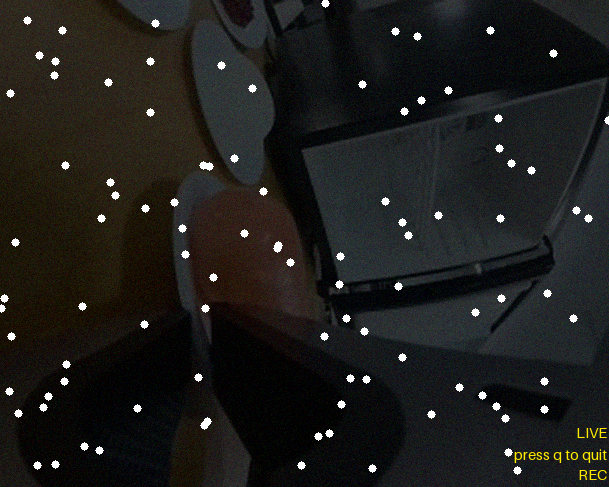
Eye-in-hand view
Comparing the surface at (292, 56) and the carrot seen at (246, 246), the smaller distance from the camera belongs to the carrot seen at (246, 246).
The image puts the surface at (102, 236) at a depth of 10 cm.
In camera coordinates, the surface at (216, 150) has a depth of 20 cm.
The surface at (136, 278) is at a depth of 12 cm.
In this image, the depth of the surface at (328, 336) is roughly 9 cm.
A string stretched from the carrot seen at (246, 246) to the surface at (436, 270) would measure 58 cm.
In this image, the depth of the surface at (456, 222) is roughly 65 cm.
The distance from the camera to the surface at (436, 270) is 63 cm.
